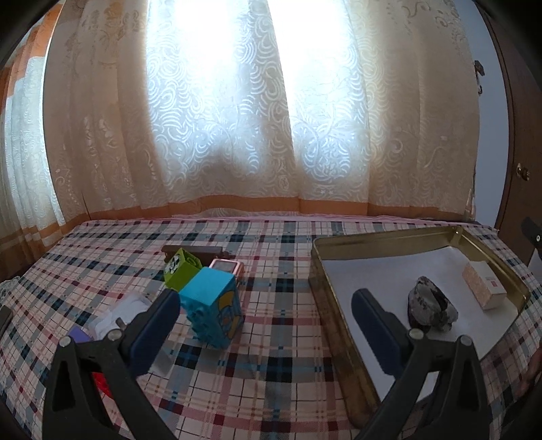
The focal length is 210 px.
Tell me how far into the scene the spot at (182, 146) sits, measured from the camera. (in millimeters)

356 millimeters

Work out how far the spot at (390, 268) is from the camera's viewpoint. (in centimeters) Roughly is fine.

23 centimeters

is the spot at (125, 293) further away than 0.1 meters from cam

yep

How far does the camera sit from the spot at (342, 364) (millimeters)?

124 millimeters

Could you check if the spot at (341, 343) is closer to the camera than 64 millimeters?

nope

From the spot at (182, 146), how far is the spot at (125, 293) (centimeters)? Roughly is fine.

28 centimeters

